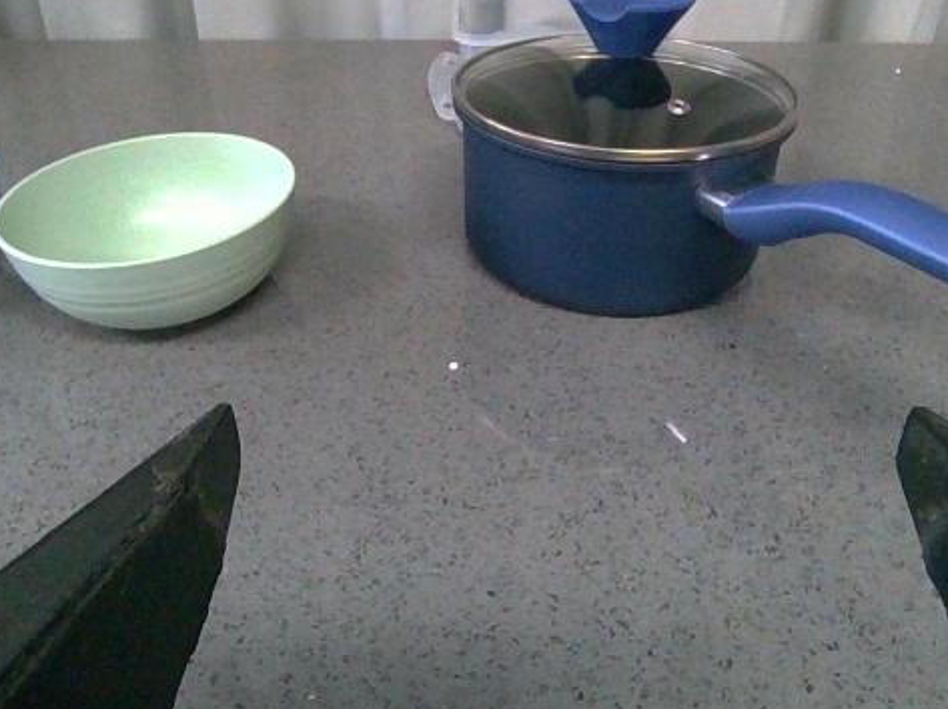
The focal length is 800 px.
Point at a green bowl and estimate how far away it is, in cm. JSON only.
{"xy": [149, 225], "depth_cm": 43.5}
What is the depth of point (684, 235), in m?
0.358
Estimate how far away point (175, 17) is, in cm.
81.2
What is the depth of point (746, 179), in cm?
35.2
